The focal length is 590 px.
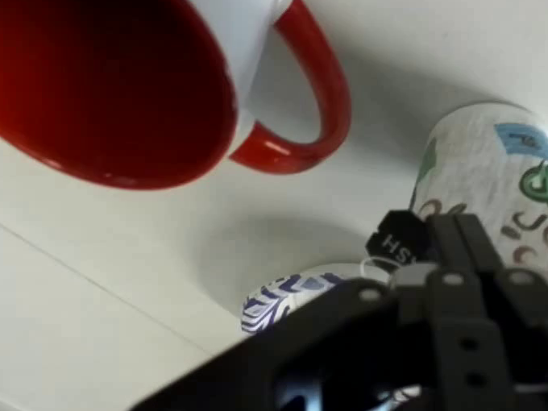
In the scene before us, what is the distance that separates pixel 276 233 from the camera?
0.369 meters

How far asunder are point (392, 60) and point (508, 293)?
6.26 inches

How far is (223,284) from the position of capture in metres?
0.429

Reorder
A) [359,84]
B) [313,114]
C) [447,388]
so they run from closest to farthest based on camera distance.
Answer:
1. [447,388]
2. [359,84]
3. [313,114]

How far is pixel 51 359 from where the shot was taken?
434 mm

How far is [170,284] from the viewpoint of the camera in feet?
1.462

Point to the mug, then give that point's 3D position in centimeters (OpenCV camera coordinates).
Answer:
(96, 43), at (-5.9, -5.5, 20.6)

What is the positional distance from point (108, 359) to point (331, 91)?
12.49 inches

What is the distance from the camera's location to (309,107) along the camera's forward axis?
11.33 inches

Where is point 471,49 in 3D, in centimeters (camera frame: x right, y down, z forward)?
(8.3, -6.6, 24.0)

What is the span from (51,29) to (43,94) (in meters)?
0.021

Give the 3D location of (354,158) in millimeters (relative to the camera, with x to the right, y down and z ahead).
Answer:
(42, -25, 304)

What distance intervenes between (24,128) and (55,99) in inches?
0.54

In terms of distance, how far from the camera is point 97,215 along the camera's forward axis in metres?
0.404

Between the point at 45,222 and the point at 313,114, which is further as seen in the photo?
the point at 45,222

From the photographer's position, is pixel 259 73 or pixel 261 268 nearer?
pixel 259 73

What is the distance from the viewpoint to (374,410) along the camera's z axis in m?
0.122

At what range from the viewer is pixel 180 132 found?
191 mm

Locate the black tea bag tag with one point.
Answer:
(396, 238)
